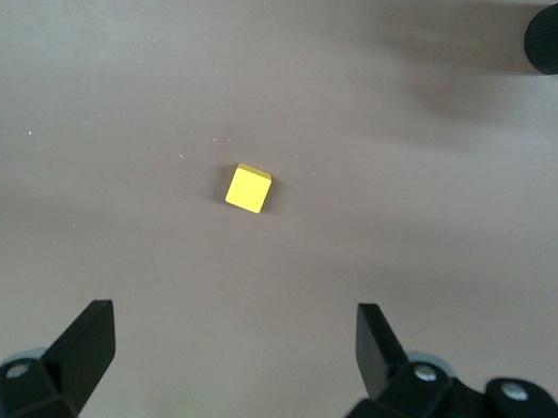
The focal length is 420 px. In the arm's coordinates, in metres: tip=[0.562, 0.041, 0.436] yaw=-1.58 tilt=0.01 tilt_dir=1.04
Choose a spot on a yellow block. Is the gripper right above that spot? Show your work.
Yellow block: at (250, 183)
Spot straight below the gripper: (257, 174)
Error right in the image ≈ -0.010 m
Error up in the image ≈ -0.011 m
Image right, in the arm's axes = (cos(yaw), sin(yaw)) = (cos(-1.58), sin(-1.58)) = (-0.009, -1.000)
Image up, in the arm's axes = (-sin(yaw), cos(yaw)) = (1.000, -0.009)
Move = error right × image right + error up × image up = -0.010 × (-0.009, -1.000) + (-0.011) × (1.000, -0.009) = (-0.011, 0.010) m
New position = tip + move = (0.562, 0.041) + (-0.011, 0.010) = (0.551, 0.051) m
Distance to move = √((-0.011)² + 0.010²) = 0.015 m
Lined up (within 0.02 m)? 0.015 < 0.02, so yes
